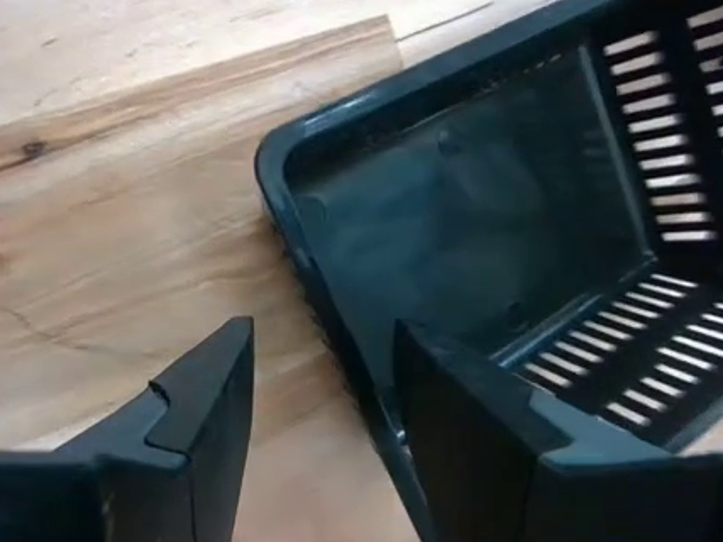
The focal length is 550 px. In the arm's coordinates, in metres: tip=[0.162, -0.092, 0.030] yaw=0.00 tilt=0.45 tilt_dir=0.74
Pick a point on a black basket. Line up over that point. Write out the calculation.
Black basket: pixel (546, 200)
Spot straight below the gripper: (332, 344)
Offset right in the picture ≈ 0.099 m
Offset up in the picture ≈ 0.031 m
Picture right, in the arm's axes = (cos(yaw), sin(yaw)) = (cos(0.00), sin(0.00)) = (1.000, 0.000)
Picture up, in the arm's axes = (-sin(yaw), cos(yaw)) = (0.000, 1.000)
Move = offset right × picture right + offset up × picture up = 0.099 × (1.000, 0.000) + 0.031 × (0.000, 1.000) = (0.099, 0.031) m
Target = tip + move = (0.162, -0.092) + (0.099, 0.031) = (0.261, -0.061) m
Distance to move = √(0.099² + 0.031²) = 0.104 m
Lined up to begin with (within 0.02 m)? 0.104 ≥ 0.02, so no
